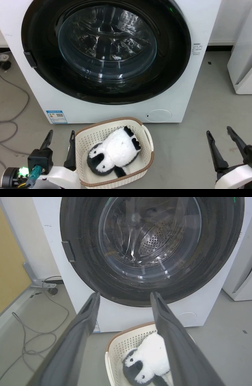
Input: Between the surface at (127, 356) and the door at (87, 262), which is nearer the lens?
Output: The door at (87, 262)
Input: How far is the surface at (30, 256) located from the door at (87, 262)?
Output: Around 842 mm
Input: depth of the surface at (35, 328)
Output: Around 763 mm
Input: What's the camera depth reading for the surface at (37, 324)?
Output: Around 783 mm
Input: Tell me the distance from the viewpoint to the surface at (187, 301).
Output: Around 541 mm
